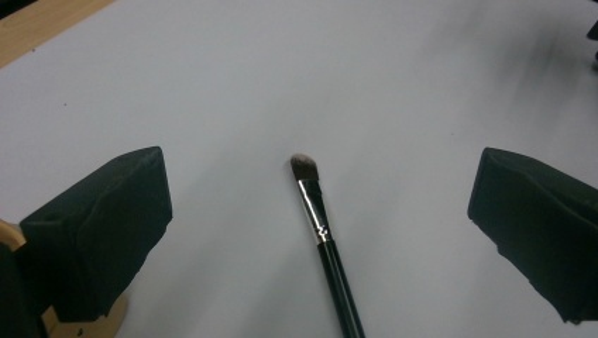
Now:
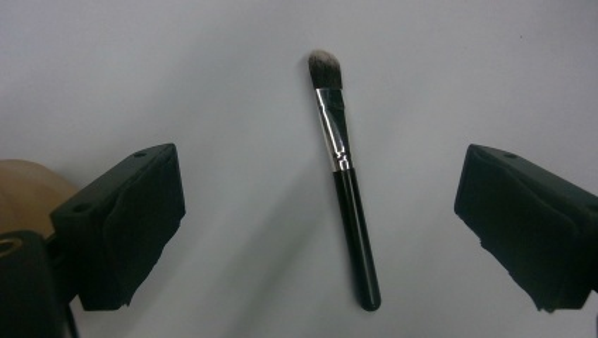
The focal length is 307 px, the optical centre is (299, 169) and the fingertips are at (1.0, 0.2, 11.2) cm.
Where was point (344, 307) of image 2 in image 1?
out of view
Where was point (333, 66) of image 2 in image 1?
[310, 164]
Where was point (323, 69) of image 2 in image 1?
[302, 166]
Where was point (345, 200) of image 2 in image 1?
[329, 267]
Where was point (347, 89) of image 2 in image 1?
[323, 181]
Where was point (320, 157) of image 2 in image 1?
[306, 235]
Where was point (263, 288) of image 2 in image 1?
out of view
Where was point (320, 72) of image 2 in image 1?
[300, 168]
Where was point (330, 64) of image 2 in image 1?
[308, 162]
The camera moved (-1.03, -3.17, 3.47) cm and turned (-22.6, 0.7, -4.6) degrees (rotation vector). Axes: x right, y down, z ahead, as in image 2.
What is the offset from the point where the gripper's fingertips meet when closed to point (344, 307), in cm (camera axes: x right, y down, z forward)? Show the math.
Match in image 1: out of view, so can't triangulate
Depth: about 16.5 cm
Right of the camera = (x - centre x) * depth / focal length = (344 - 299) * 16.5 / 307 = 2.4 cm
Down from the camera = (y - centre y) * depth / focal length = (307 - 169) * 16.5 / 307 = 7.4 cm
Offset = (right, down, depth) - fingertips = (2.4, 7.4, 16.5) - (1.0, 0.2, 11.2) = (1.4, 7.2, 5.3) cm
Would closing now pinch that exact spot? no
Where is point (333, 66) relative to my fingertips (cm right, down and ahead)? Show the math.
Match in image 1: (310, 164)
Lens distortion: small
Without the rotation = (310, 164) rotated by (22.6, -0.7, 4.6) degrees = (313, 36)
Shift in y = 36 - 66 = -30 px
Pixels from centre = 36 - 169 = -133 px
Depth = (focal length * move down - pixels from centre * move ahead) / shift = (307 * (-3.17) - (-133) * 3.47) / (-30) = (-973.19 - (-461.51)) / (-30) = -511.68 / (-30) = 17.1 cm
Right of the camera = (x - centre x) * depth / focal length = (333 - 299) * 17.1 / 307 = 1.9 cm
Down from the camera = (y - centre y) * depth / focal length = (66 - 169) * 17.1 / 307 = -5.7 cm
Offset = (right, down, depth) - fingertips = (1.9, -5.7, 17.1) - (1.0, 0.2, 11.2) = (0.9, -5.9, 5.9) cm
Would closing now pinch that exact spot? no
